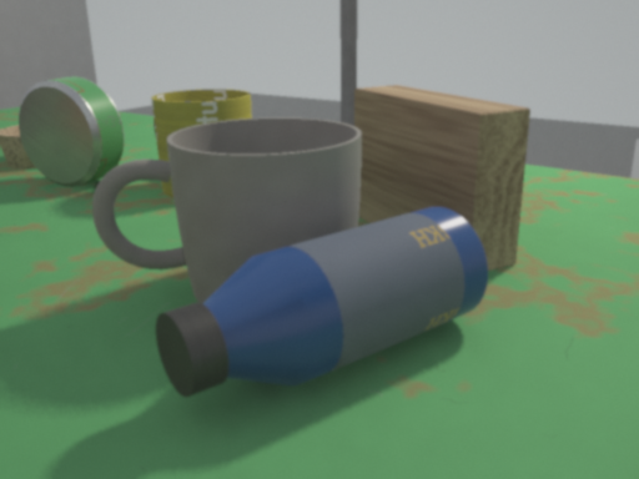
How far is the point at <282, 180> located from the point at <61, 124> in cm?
30.1 cm
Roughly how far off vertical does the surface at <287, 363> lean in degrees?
14 degrees
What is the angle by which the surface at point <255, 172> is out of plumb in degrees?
0 degrees
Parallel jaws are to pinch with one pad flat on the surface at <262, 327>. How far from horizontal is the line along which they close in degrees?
25 degrees
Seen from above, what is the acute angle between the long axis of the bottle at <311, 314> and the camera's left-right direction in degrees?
37 degrees
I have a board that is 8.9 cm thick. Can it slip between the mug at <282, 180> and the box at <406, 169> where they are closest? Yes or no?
no
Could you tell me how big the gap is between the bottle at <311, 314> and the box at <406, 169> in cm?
4.2 cm
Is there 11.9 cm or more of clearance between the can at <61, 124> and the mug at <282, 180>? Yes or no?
yes
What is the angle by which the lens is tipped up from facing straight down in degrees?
70 degrees
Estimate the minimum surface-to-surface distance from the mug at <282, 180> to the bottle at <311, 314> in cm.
0.9 cm
